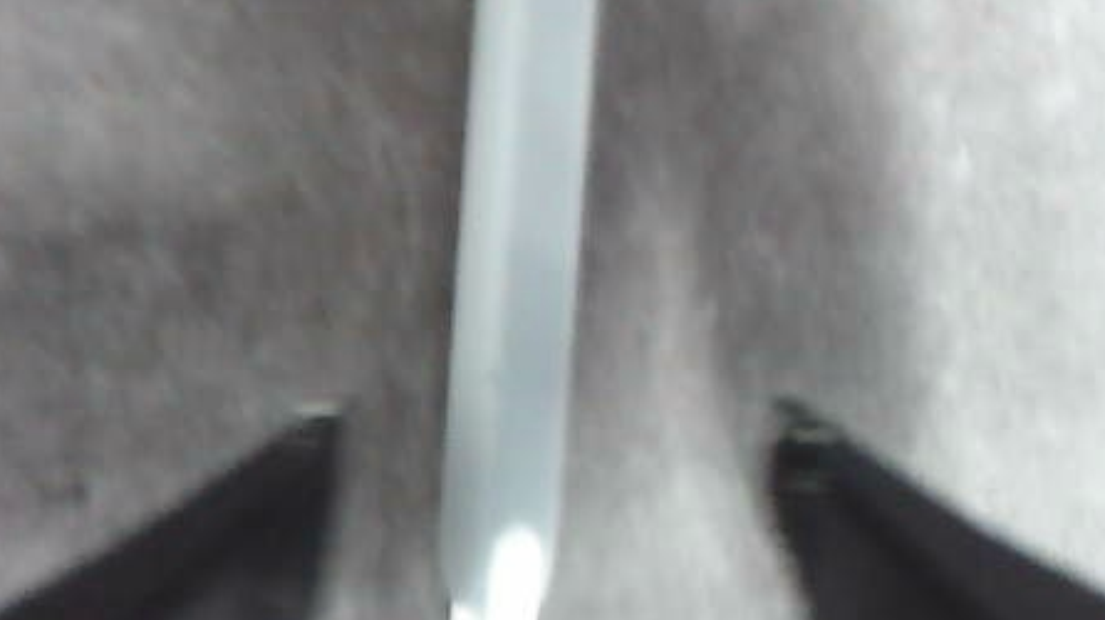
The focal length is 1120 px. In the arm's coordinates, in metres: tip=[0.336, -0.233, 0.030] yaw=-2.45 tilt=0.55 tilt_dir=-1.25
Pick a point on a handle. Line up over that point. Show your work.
Handle: pixel (528, 162)
Where the gripper would land: (534, 434)
Gap right in the image ≈ -0.001 m
Gap up in the image ≈ 0.036 m
Image right, in the arm's axes = (cos(yaw), sin(yaw)) = (cos(-2.45), sin(-2.45)) = (-0.770, -0.638)
Image up, in the arm's axes = (-sin(yaw), cos(yaw)) = (0.638, -0.770)
Move = gap right * image right + gap up * image up = -0.001 * (-0.770, -0.638) + 0.036 * (0.638, -0.770) = (0.024, -0.027) m
Goal = tip + move = (0.336, -0.233) + (0.024, -0.027) = (0.360, -0.260) m
Distance to move = sqrt(0.024^2 + (-0.027)^2) = 0.036 m
Lined up to begin with (within 0.02 m)? 0.036 >= 0.02, so no
